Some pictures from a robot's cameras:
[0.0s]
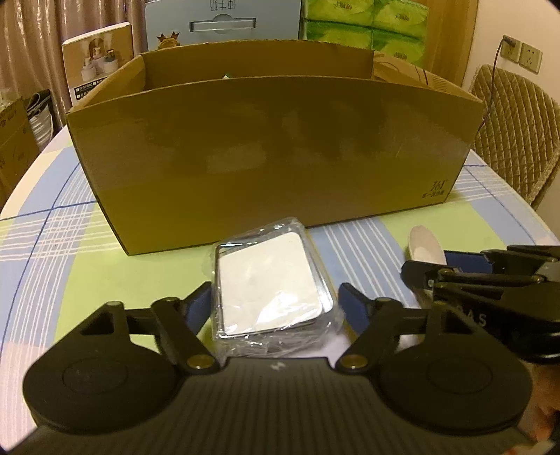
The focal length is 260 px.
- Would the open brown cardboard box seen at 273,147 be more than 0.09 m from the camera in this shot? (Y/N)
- Y
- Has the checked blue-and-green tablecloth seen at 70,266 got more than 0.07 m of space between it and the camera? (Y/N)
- Y
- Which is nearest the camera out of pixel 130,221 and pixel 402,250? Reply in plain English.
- Pixel 130,221, I think.
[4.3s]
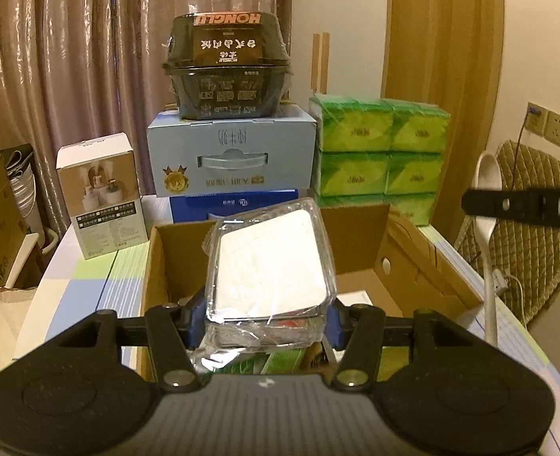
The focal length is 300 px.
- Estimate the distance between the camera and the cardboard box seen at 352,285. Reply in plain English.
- Its depth is about 0.457 m.
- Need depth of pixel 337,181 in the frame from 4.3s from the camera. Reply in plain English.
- Approximately 0.514 m.
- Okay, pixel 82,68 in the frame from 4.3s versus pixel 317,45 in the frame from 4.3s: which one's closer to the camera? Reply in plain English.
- It looks like pixel 317,45 in the frame from 4.3s is nearer.
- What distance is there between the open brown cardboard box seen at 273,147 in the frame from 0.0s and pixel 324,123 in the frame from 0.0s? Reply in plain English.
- Roughly 0.036 m.
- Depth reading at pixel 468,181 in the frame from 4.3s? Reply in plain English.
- Pixel 468,181 in the frame from 4.3s sits about 0.924 m away.
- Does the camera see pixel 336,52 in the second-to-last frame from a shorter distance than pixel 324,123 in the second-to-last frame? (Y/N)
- N
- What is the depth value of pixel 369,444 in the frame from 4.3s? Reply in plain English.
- 0.041 m from the camera.
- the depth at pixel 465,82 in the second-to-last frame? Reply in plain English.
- It's about 0.709 m away.
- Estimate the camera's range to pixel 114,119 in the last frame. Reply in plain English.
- It's about 1.202 m away.
